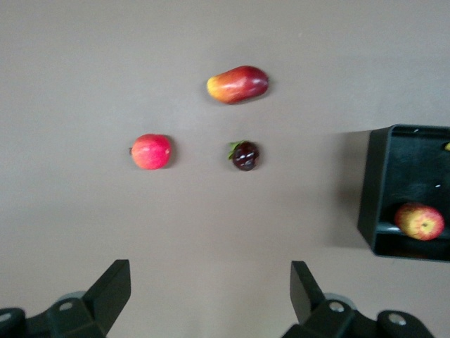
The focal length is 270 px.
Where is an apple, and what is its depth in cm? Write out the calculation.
Location: (420, 222)
Edge pixels: (413, 238), (425, 204)
Apparent size = sqrt((425 - 413)**2 + (238 - 204)**2) = 36 px
Actual size ~ 6.8 cm
Distance = focal length * actual size / apparent size = 270 * 6.8 / 36 = 51.0 cm
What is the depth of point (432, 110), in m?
0.54
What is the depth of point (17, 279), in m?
0.70
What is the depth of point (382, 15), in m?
0.53
